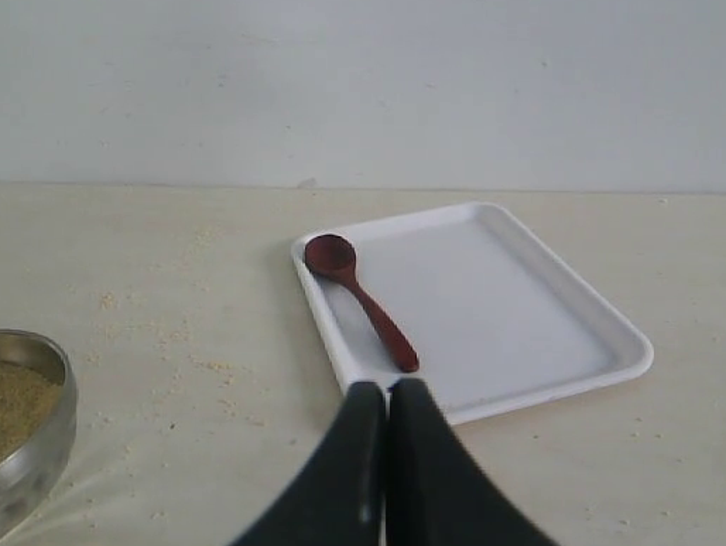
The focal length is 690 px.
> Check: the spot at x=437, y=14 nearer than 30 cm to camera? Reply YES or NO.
NO
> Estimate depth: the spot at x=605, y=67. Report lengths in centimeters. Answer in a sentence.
From where the picture was taken, the spot at x=605, y=67 is about 59.8 cm away.
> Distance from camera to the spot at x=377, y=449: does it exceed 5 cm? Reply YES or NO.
YES
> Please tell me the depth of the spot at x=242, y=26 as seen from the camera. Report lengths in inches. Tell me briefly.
The spot at x=242, y=26 sits 25.2 in from the camera.
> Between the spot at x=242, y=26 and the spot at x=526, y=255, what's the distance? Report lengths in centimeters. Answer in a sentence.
The segment joining the spot at x=242, y=26 and the spot at x=526, y=255 has a length of 33.4 cm.
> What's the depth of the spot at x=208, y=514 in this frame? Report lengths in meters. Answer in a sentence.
The spot at x=208, y=514 has a depth from the camera of 0.371 m.
